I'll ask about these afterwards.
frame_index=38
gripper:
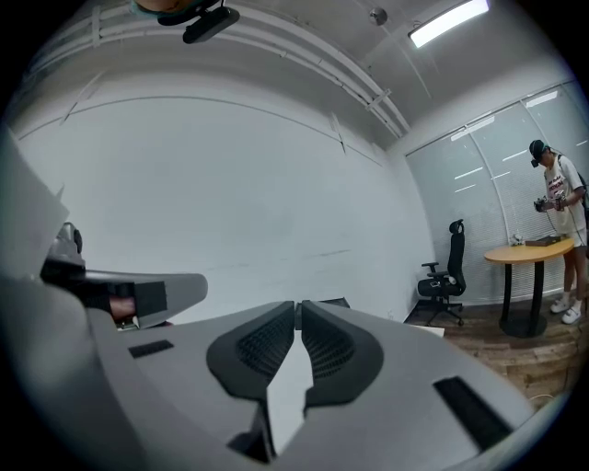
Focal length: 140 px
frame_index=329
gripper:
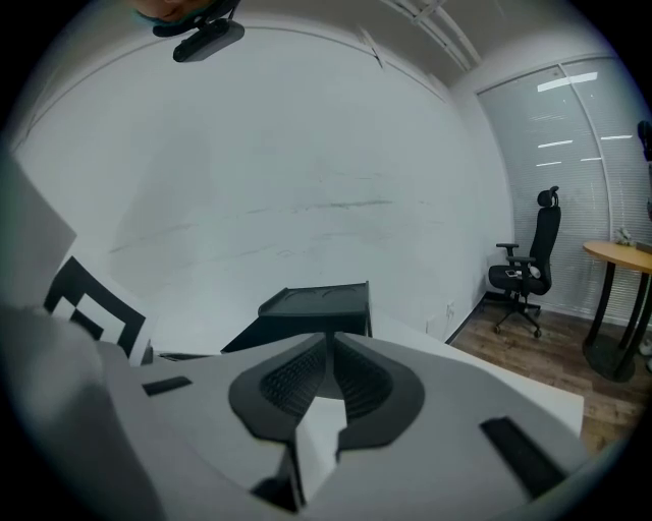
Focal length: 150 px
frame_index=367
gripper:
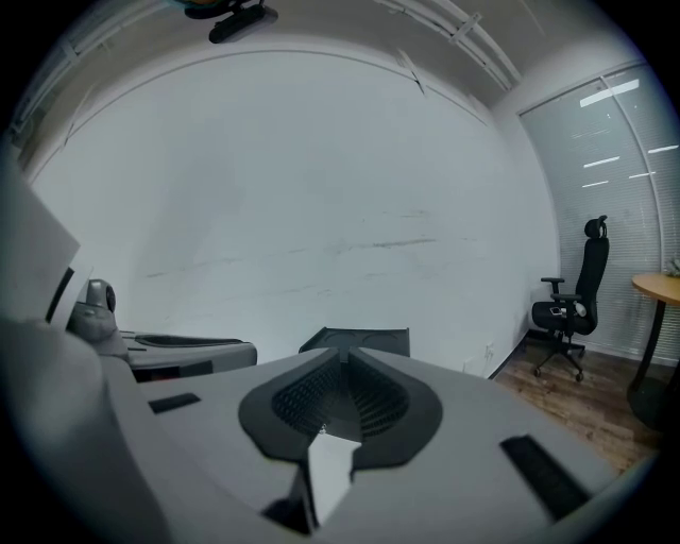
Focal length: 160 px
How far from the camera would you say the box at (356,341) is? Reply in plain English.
The camera is separated from the box at (356,341) by 35.9 centimetres.

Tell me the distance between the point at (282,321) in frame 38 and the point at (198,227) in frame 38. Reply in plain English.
The 3D distance between the point at (282,321) in frame 38 and the point at (198,227) in frame 38 comes to 55.8 centimetres.

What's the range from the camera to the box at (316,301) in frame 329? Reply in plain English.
Measured from the camera, the box at (316,301) in frame 329 is 32.7 centimetres away.

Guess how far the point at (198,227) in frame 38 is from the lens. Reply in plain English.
The camera sees the point at (198,227) in frame 38 at a depth of 48.9 centimetres.

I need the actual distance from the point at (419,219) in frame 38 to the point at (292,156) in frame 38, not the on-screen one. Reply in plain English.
The distance of the point at (419,219) in frame 38 from the point at (292,156) in frame 38 is about 211.7 centimetres.

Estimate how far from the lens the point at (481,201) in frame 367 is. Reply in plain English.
The distance from the camera to the point at (481,201) in frame 367 is 70.3 centimetres.

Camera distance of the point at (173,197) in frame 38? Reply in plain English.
The point at (173,197) in frame 38 has a depth from the camera of 44.8 centimetres.

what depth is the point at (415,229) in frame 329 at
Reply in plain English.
The image puts the point at (415,229) in frame 329 at a depth of 65.1 centimetres.

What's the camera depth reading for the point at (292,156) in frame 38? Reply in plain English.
In camera coordinates, the point at (292,156) in frame 38 has a depth of 82.4 centimetres.

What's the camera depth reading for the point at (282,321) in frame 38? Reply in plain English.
The camera is separated from the point at (282,321) in frame 38 by 8.9 centimetres.

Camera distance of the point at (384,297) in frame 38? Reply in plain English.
The image puts the point at (384,297) in frame 38 at a depth of 110.6 centimetres.

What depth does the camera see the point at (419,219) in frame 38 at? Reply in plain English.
The point at (419,219) in frame 38 is at a depth of 171.3 centimetres.

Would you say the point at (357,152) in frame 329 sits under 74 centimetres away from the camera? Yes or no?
Yes

